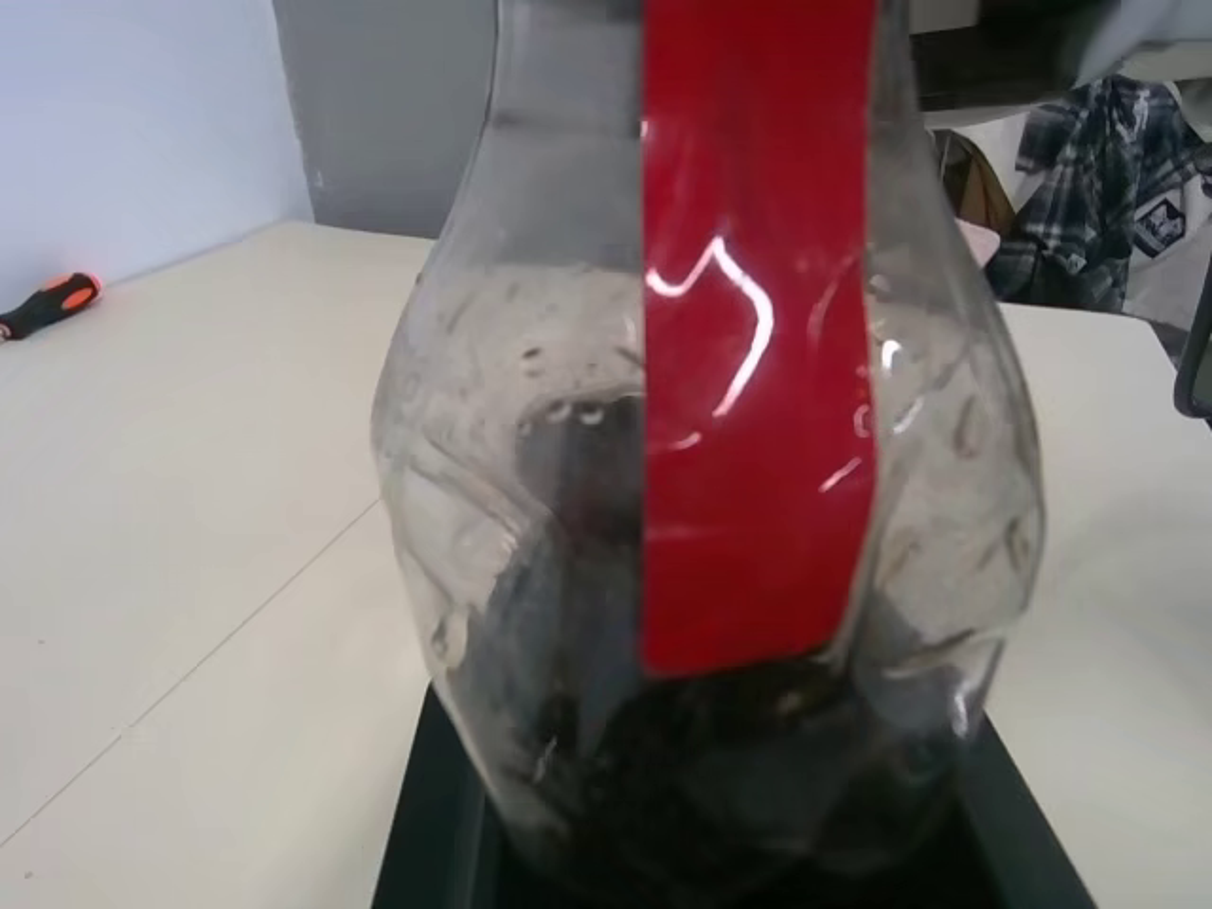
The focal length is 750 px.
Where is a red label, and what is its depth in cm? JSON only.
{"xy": [760, 455], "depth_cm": 5.9}
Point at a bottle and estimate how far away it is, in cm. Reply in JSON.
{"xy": [709, 449], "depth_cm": 6.0}
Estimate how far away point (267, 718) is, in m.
0.26
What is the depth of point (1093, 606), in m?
0.30
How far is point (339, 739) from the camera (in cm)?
25.4
